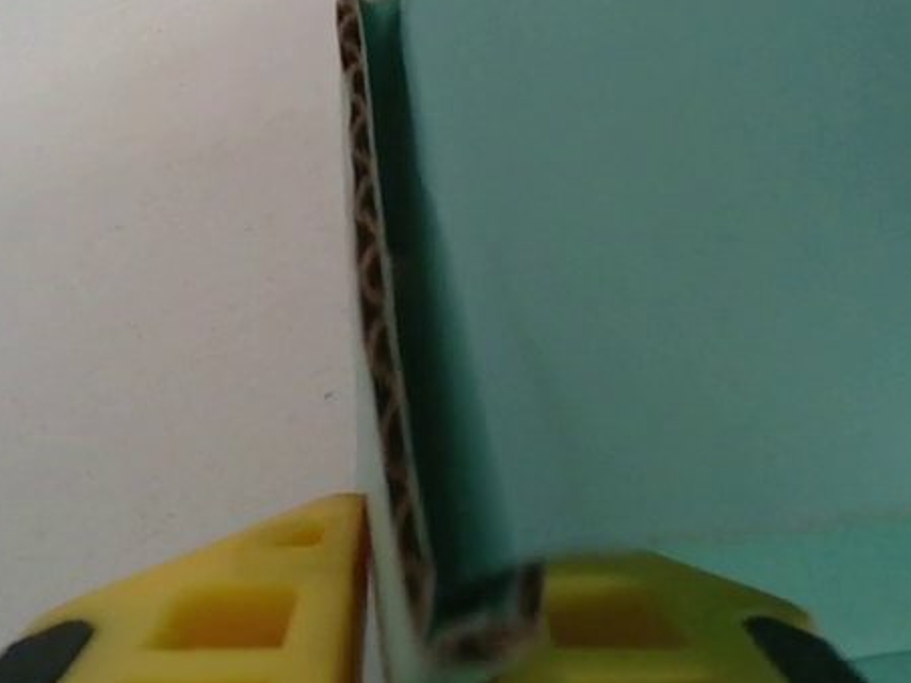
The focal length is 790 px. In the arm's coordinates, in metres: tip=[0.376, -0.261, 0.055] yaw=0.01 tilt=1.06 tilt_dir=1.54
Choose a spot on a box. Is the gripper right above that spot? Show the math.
Box: pixel (710, 222)
Where the gripper would land: (430, 534)
Error right in the picture ≈ 0.020 m
Error up in the picture ≈ 0.014 m
Picture right, in the arm's axes = (cos(yaw), sin(yaw)) = (cos(0.01), sin(0.01)) = (1.000, 0.010)
Picture up, in the arm's axes = (-sin(yaw), cos(yaw)) = (-0.010, 1.000)
Move = error right × picture right + error up × picture up = 0.020 × (1.000, 0.010) + 0.014 × (-0.010, 1.000) = (0.020, 0.014) m
Goal = tip + move = (0.376, -0.261) + (0.020, 0.014) = (0.396, -0.247) m
Distance to move = √(0.020² + 0.014²) = 0.024 m
Lined up (within 0.02 m)? 0.024 ≥ 0.02, so no
